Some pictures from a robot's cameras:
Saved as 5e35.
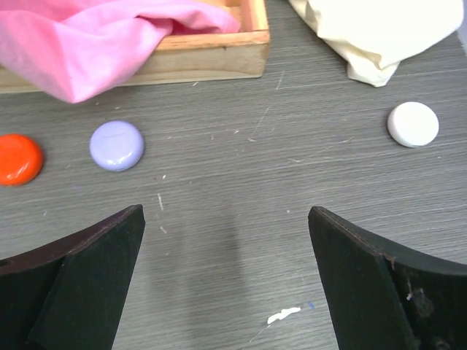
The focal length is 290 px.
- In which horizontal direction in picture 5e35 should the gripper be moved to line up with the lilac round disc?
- Left
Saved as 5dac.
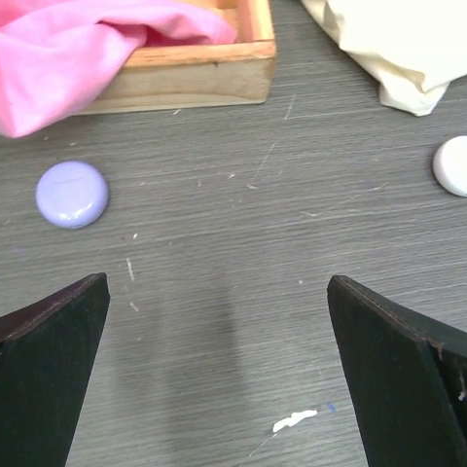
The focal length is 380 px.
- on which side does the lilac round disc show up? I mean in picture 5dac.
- Left
